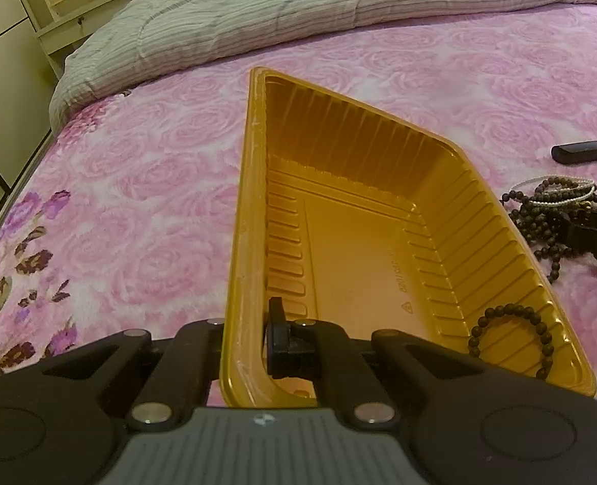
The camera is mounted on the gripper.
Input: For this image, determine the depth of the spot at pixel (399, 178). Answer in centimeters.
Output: 31.6cm
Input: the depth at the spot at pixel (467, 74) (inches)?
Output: 19.4in
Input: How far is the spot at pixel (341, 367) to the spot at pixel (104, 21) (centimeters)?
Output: 187.8cm
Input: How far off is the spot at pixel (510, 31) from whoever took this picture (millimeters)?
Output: 585mm
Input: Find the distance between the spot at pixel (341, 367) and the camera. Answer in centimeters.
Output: 8.0cm
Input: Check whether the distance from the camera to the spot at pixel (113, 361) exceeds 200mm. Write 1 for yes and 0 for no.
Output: 0
